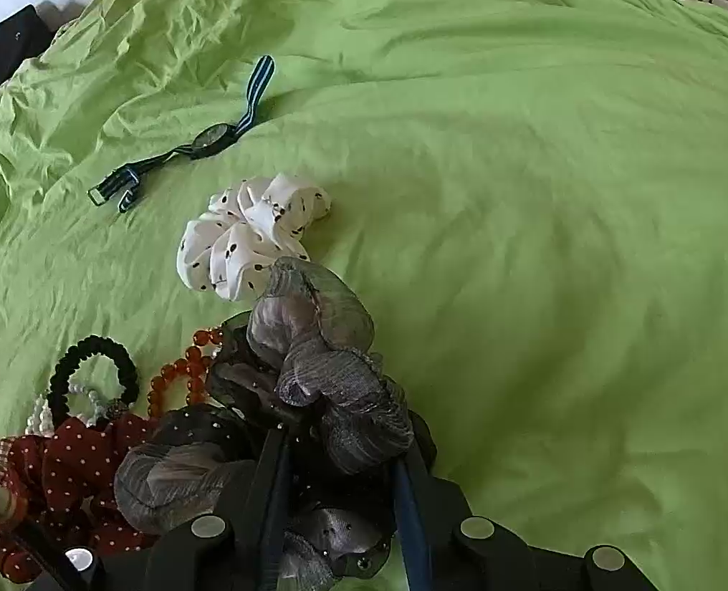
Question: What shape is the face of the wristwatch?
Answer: round

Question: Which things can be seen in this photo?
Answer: A watch, several scrunchies, beaded bracelets, a green cloth and a black gripper.

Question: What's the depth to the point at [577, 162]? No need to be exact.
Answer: about 20 centimeters

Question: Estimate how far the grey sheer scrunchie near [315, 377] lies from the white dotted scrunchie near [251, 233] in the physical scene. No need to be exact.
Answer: about 11 centimeters

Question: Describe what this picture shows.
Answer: A black gripper is at a pile of scrunchies and bracelets on a rumpled green cloth, with a pale spotted scrunchie and a strap watch lying beyond it.

